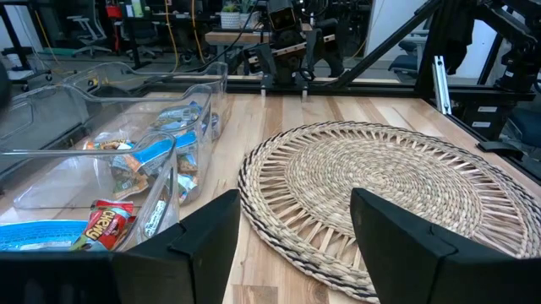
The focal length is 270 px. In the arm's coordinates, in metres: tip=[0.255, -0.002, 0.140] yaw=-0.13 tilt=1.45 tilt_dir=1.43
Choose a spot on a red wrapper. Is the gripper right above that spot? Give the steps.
Red wrapper: pixel (106, 225)
Going straight down, the gripper lands: below the picture
Error right in the picture: about -0.146 m
Error up in the picture: about 0.085 m
Picture right, in the arm's axes = (cos(yaw), sin(yaw)) = (cos(-0.13), sin(-0.13)) = (0.992, -0.130)
Picture up, in the arm's axes = (-sin(yaw), cos(yaw)) = (0.130, 0.992)
Move = error right * picture right + error up * picture up = -0.146 * (0.992, -0.130) + 0.085 * (0.130, 0.992) = (-0.134, 0.103) m
Goal = tip + move = (0.255, -0.002) + (-0.134, 0.103) = (0.121, 0.101) m
Distance to move = sqrt((-0.134)^2 + 0.103^2) = 0.169 m
Lined up (within 0.02 m)? 0.169 >= 0.02, so no
